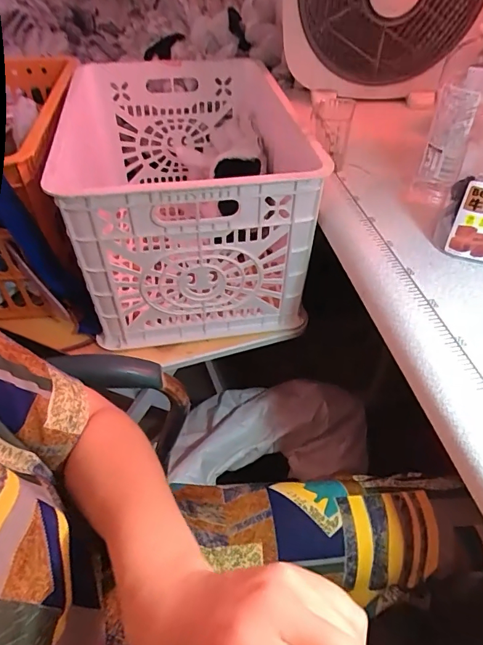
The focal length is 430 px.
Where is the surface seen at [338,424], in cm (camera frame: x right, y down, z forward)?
(19.3, 20.3, 85.7)

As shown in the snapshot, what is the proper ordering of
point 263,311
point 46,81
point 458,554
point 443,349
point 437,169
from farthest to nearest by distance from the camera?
point 46,81 → point 263,311 → point 437,169 → point 458,554 → point 443,349

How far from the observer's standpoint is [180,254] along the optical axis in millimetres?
567

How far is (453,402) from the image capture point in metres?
0.360

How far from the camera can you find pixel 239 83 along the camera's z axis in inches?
32.13

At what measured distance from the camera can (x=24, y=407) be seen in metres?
0.302

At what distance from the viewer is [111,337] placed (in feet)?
2.149

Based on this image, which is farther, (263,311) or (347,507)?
(263,311)

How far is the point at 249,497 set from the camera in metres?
0.464

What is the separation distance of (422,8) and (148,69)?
0.471 meters

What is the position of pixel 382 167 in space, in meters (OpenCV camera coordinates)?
(0.205, -0.226, 0.627)

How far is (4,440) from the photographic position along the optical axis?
11.33 inches

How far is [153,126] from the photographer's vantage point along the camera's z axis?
0.863 metres

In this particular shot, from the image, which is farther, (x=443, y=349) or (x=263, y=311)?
(x=263, y=311)

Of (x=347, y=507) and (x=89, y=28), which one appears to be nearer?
(x=347, y=507)

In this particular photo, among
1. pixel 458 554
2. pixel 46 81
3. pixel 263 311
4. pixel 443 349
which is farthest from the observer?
pixel 46 81

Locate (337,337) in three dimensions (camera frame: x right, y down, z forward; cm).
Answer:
(26.7, 4.2, 119.8)

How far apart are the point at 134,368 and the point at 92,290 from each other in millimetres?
173

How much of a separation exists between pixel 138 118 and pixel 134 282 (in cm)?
43.2

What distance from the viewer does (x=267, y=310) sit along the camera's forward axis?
68.3cm

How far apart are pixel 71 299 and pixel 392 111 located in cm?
66.5

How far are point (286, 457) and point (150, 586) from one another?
0.612 metres

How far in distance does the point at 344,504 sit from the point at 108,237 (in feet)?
1.333
